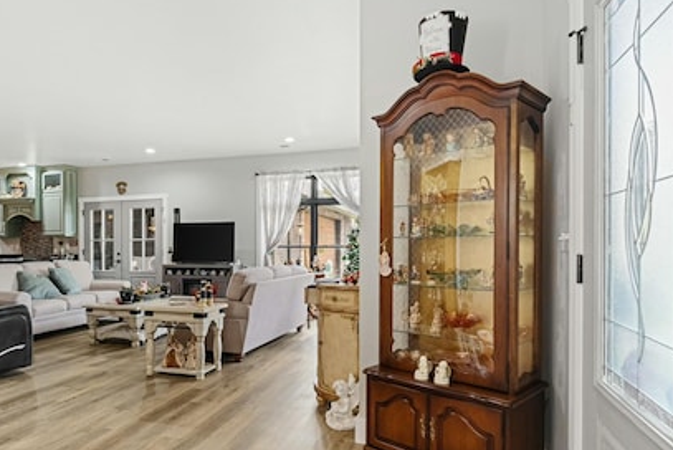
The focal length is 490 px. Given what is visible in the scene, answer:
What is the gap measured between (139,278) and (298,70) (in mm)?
5949

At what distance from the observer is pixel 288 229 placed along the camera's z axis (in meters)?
8.25

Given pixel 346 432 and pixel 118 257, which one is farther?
pixel 118 257

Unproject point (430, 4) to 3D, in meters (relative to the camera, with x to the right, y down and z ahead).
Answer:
(0.50, -1.20, 2.85)

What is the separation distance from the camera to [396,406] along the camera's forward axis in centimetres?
237

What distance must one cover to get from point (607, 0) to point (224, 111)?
4.63 metres

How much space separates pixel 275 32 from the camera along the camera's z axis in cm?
372

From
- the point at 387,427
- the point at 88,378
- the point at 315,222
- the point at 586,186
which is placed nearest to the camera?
the point at 586,186

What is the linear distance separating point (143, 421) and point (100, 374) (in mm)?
1392

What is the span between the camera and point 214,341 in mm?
4654

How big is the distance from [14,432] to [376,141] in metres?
2.85

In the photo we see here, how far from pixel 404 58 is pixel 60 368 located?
4.07 meters

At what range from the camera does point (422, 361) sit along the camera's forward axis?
2.34m

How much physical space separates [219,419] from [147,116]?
403cm

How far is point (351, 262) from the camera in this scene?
428 centimetres

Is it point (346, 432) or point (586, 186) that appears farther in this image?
point (346, 432)

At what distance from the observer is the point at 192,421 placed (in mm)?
3166

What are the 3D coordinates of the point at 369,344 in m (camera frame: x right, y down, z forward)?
(0.18, 0.70, 2.86)

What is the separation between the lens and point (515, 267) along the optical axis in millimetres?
2135

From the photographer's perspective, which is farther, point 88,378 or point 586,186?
point 88,378

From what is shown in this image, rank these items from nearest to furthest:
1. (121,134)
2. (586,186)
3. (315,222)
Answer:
1. (586,186)
2. (121,134)
3. (315,222)

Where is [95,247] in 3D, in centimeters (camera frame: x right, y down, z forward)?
(-470, 44, 918)

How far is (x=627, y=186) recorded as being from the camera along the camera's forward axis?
165cm
